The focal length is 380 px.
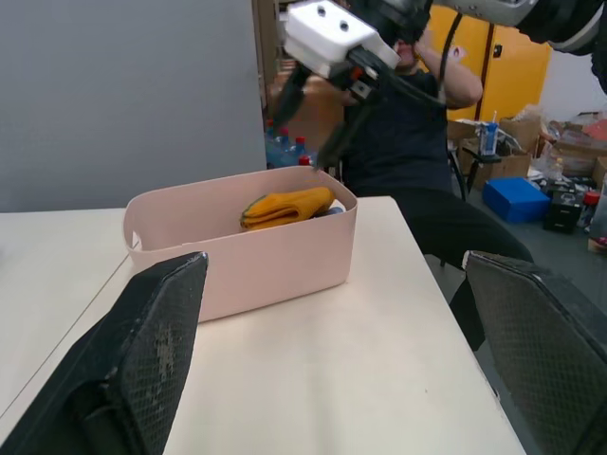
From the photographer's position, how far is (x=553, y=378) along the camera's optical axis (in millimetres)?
68

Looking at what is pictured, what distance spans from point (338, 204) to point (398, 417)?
0.800 feet

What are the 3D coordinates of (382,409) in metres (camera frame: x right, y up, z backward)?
(0.059, -0.137, -0.280)

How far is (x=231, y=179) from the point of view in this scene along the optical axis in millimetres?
477

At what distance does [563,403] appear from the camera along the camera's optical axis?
0.065m

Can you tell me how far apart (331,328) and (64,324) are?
0.274 metres

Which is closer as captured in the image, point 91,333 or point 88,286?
point 91,333

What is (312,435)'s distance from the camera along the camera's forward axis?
26.3 cm

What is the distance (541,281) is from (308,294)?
13.52 inches

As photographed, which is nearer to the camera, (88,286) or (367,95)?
(367,95)

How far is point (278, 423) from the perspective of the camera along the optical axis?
0.272m

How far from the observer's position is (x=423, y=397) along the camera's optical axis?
28.8 centimetres

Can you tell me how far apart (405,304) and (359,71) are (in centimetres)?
23.4

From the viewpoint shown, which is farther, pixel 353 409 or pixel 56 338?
pixel 56 338

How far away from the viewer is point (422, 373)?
12.16 inches

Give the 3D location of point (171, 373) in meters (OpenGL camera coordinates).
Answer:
(-0.026, -0.029, -0.074)

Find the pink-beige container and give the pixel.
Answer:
(242,260)

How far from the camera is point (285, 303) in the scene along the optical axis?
1.290 ft
